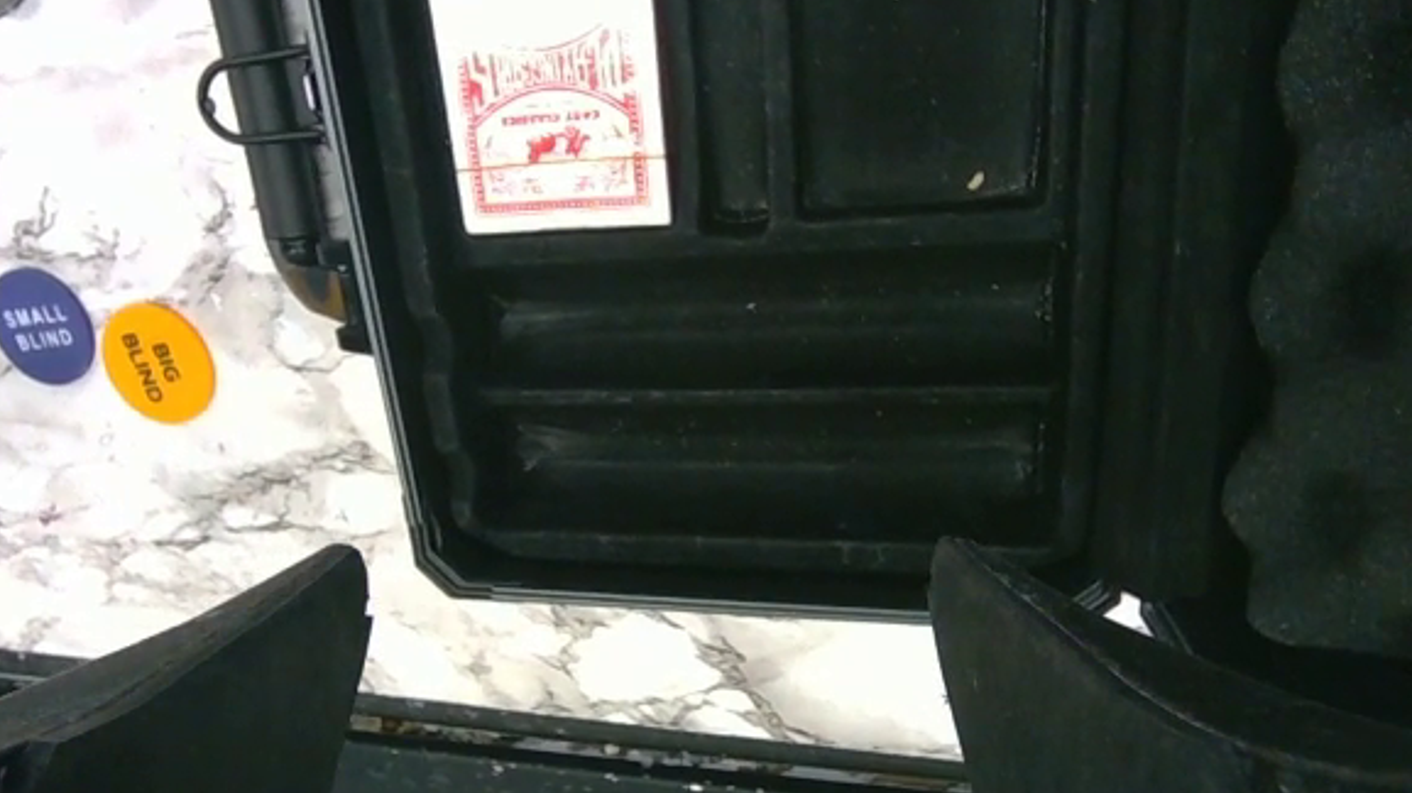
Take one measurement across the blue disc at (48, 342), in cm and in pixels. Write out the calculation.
Actual size ≈ 4.8 cm
Opposite edges: (12, 269), (69, 383)
Size in the image = √((69 − 12)² + (383 − 269)²) = 127 px
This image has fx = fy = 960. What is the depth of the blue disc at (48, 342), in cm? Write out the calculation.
Distance from the camera = focal length × actual size ÷ size in the image = 960 × 4.8 ÷ 127 = 36.3 cm
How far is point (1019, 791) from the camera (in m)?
0.109
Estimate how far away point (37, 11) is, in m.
0.331
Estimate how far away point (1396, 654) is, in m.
0.221
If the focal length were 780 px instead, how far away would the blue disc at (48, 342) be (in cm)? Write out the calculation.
Distance from the camera = focal length × actual size ÷ size in the image = 780 × 4.8 ÷ 127 = 29.5 cm
